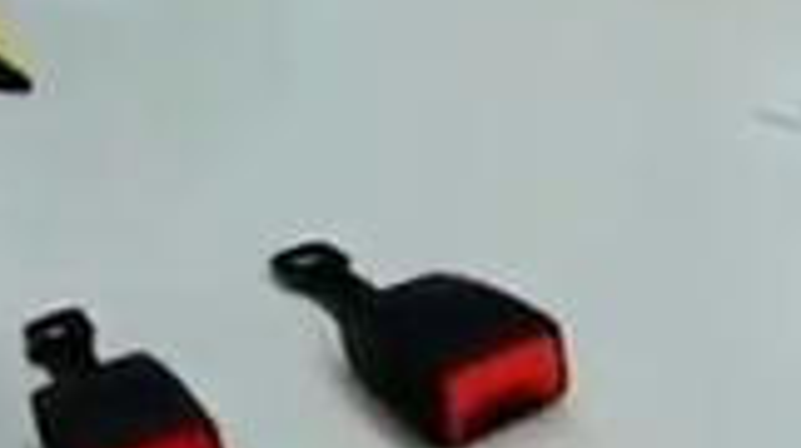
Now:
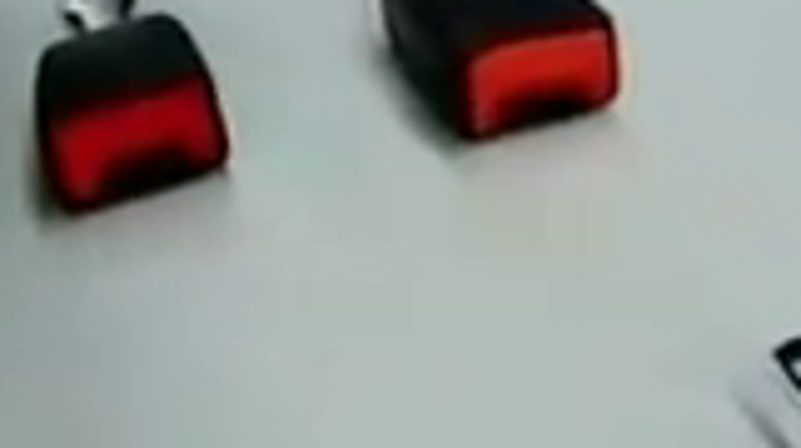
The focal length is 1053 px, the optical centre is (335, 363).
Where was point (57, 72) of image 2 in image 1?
[58, 422]
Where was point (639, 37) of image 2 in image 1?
[565, 327]
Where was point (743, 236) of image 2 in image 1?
out of view
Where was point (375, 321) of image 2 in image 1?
out of view
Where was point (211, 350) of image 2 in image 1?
out of view
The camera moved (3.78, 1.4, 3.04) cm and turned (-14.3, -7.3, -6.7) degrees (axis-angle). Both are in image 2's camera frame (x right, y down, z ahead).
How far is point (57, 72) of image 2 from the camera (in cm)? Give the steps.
Match in image 1: (58, 422)
Lens distortion: too large to triangulate
Estimated depth ≈ 27.7 cm
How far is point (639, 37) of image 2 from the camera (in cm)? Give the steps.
Match in image 1: (565, 327)
Lens distortion: too large to triangulate
Estimated depth ≈ 31.5 cm
